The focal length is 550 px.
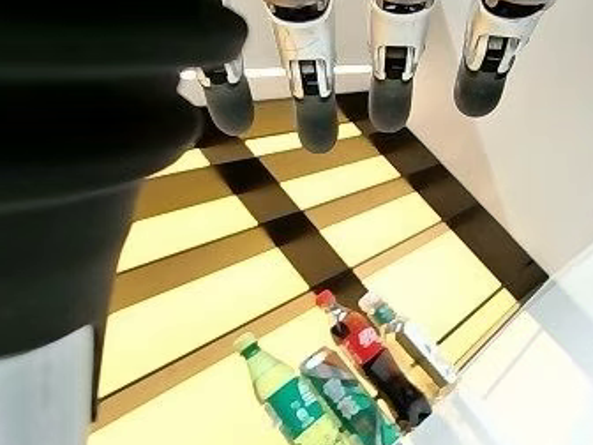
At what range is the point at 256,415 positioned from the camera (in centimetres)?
76.6

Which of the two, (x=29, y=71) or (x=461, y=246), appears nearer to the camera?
(x=29, y=71)

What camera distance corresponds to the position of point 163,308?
84.3 cm

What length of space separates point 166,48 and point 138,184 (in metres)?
0.017

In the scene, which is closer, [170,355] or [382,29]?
[382,29]

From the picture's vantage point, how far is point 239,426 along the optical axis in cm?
74.5

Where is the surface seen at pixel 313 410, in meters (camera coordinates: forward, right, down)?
(0.625, 0.019, 0.216)

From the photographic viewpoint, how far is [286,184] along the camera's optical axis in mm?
1186

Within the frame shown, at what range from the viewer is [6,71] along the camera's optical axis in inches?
2.14

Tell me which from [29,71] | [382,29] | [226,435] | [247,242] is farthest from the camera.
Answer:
[247,242]

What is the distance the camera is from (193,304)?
868mm

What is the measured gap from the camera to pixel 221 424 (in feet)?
2.424

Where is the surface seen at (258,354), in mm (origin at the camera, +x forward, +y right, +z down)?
(655, -45, 157)

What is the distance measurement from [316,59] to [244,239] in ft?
2.789

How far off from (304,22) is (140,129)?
0.092 meters

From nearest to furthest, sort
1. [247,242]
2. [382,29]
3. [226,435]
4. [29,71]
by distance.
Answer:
1. [29,71]
2. [382,29]
3. [226,435]
4. [247,242]

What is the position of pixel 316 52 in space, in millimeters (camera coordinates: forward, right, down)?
(162, 6, -48)

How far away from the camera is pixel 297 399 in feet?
2.032

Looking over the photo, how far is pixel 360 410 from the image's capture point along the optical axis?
0.661m

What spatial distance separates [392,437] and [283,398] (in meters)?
0.154

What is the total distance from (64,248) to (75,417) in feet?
0.083
